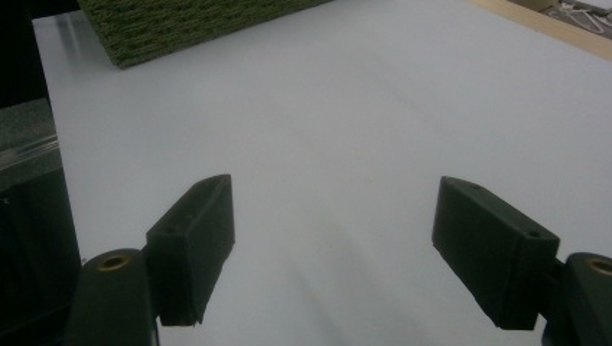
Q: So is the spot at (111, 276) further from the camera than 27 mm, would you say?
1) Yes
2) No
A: 1
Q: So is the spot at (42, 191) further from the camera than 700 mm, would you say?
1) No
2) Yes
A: 1
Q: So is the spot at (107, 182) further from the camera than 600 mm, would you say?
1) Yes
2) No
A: 2
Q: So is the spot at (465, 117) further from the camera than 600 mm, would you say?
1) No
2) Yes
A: 1
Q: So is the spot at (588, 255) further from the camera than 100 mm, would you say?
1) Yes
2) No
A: 2
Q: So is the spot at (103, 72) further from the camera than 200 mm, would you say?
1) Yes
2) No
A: 1
